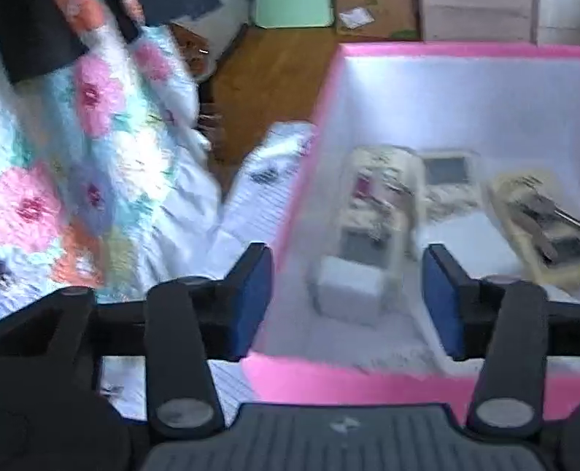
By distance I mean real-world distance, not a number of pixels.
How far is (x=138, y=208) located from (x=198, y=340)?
1.128 meters

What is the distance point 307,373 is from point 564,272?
8.18 inches

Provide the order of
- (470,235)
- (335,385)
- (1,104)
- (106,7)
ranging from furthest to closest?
(106,7) > (1,104) > (470,235) > (335,385)

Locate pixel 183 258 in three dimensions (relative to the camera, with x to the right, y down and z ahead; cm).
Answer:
(-24.4, 5.7, 124.4)

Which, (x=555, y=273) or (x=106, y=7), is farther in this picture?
(x=106, y=7)

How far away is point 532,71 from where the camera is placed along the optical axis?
15.01 inches

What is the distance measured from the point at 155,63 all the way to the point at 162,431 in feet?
3.985

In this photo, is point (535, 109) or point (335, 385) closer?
point (335, 385)

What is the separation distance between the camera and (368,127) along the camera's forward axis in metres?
0.457

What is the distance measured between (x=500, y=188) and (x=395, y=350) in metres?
0.161

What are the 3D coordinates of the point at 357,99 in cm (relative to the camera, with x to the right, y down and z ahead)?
(5.6, -11.3, 44.1)

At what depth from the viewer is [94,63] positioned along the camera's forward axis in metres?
1.017

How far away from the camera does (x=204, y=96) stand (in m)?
1.766

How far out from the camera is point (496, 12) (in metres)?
1.853

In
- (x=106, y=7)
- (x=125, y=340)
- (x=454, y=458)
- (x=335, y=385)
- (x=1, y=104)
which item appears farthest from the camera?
(x=106, y=7)

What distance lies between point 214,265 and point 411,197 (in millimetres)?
158

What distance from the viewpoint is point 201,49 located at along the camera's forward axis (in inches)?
67.96

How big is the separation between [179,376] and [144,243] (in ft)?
3.755

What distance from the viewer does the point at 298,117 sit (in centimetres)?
186.8

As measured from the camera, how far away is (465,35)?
1965mm

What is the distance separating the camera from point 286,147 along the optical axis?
50.9 centimetres

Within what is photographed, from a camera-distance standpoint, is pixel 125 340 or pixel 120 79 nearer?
pixel 125 340

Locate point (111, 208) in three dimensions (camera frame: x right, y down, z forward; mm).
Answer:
(-372, -45, 1097)
